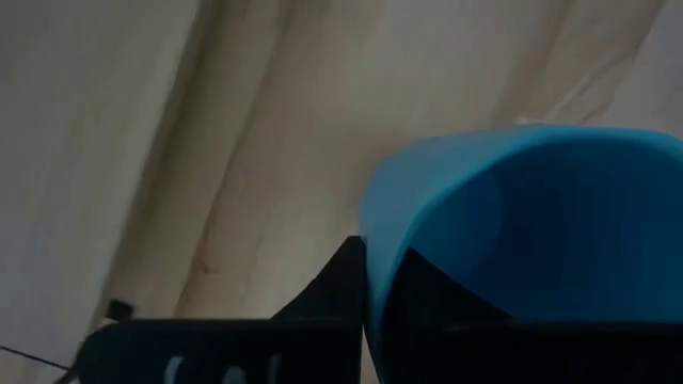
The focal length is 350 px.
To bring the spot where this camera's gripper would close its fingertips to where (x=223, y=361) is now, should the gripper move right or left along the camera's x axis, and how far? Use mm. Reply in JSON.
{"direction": "left", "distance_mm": 22}

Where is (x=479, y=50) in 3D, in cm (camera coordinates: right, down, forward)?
(6.9, -7.4, 17.5)

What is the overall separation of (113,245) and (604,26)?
261 millimetres

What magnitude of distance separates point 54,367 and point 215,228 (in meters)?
0.088

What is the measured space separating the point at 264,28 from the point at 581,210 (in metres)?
0.155

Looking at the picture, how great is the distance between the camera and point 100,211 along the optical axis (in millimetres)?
136

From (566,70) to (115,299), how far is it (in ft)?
0.890

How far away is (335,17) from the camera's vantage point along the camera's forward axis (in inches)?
6.60

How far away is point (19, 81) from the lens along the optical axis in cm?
12.4

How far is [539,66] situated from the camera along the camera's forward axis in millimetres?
179

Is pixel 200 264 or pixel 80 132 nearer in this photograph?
pixel 80 132

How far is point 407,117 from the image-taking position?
0.180 m

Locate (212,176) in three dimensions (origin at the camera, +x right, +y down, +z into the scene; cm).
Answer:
(-6.8, -1.0, 17.8)

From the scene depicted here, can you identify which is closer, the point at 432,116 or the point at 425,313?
the point at 425,313

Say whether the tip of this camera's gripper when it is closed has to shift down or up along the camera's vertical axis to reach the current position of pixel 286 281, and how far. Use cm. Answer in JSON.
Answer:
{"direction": "down", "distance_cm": 2.9}

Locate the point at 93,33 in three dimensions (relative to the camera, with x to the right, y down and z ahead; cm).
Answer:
(-9.1, -5.9, 12.4)

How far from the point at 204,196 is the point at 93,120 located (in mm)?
63

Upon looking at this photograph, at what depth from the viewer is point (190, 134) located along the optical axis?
0.173 metres

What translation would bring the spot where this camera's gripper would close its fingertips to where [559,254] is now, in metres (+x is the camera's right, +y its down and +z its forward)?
(0.069, 0.003, 0.016)

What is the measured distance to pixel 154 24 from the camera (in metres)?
0.126

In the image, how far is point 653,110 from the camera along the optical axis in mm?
187

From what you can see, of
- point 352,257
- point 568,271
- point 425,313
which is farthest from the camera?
point 568,271

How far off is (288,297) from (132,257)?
8.6cm

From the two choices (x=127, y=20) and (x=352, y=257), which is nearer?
(x=352, y=257)

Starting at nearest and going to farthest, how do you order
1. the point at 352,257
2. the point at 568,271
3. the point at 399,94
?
the point at 352,257 < the point at 568,271 < the point at 399,94

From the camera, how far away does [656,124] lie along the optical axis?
188mm

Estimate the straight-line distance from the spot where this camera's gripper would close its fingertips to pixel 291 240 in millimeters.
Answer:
88
